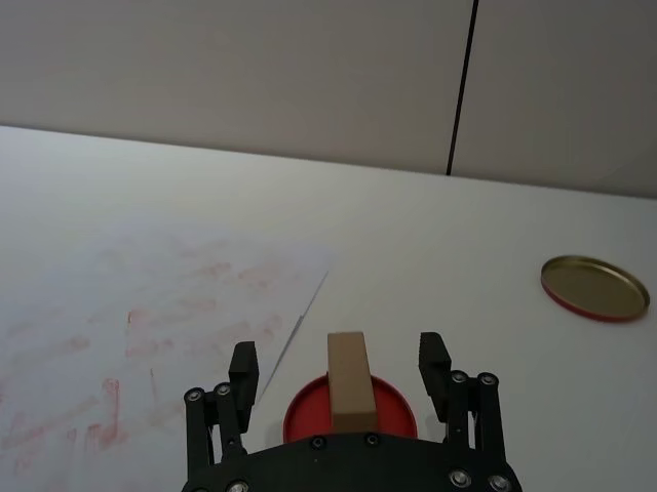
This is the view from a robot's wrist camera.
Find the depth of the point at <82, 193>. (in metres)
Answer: 0.412 metres from the camera.
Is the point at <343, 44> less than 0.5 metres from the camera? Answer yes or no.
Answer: yes
